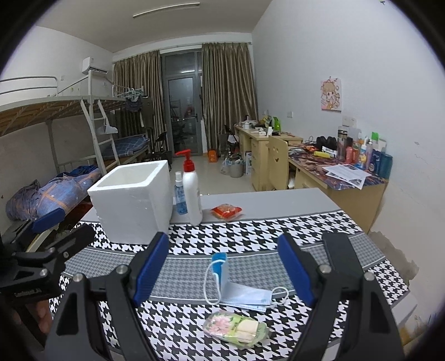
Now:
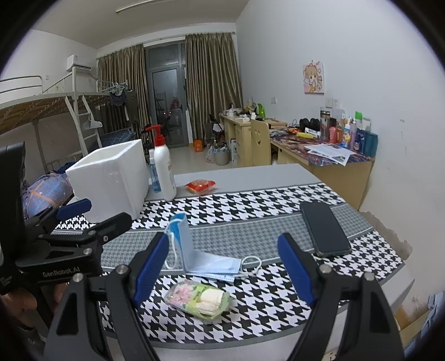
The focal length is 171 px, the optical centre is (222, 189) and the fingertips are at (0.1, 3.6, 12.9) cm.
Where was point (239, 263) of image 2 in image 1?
[270, 295]
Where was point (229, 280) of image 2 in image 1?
[261, 310]
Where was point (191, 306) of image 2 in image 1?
[231, 336]
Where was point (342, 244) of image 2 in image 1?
[356, 271]
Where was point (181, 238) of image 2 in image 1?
[221, 276]
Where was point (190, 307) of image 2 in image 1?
[230, 337]
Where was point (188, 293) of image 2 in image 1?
[225, 324]
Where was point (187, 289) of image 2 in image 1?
[224, 320]
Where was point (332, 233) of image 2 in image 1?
[348, 260]
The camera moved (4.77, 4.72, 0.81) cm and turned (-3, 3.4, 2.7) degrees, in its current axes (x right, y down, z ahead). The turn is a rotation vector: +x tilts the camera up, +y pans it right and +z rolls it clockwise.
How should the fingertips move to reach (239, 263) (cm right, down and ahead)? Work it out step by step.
Match in image 1: (270, 295)
Lens distortion: too large to triangulate
Depth by eye ~ 23.9 cm
Right of the camera ~ 2.5 cm
Down from the camera ~ 11.1 cm
Offset = (right, down, depth) - fingertips = (2.5, 11.1, 23.9) - (0.1, 3.6, 12.9) = (2.4, 7.5, 11.0) cm
Between the fingers? no
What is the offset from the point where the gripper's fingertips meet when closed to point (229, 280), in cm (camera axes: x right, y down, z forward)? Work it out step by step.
Match in image 1: (261, 310)
Lens distortion: too large to triangulate
Depth by eye ~ 22.0 cm
Right of the camera ~ 1.0 cm
Down from the camera ~ 13.0 cm
Offset = (right, down, depth) - fingertips = (1.0, 13.0, 22.0) - (0.1, 3.6, 12.9) = (0.9, 9.4, 9.1) cm
Between the fingers? no
